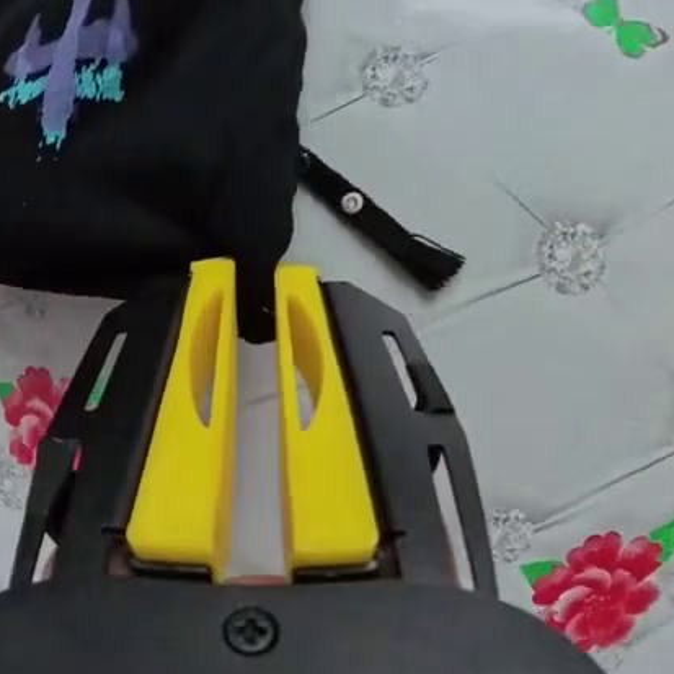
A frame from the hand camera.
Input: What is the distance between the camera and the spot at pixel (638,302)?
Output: 206 mm.
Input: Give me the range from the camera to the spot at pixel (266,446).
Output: 233 mm.
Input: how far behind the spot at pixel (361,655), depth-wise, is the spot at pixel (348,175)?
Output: 167 mm.
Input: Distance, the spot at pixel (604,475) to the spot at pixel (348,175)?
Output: 200 mm.
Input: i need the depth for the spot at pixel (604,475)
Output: 216 mm.
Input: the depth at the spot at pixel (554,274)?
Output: 210 mm.
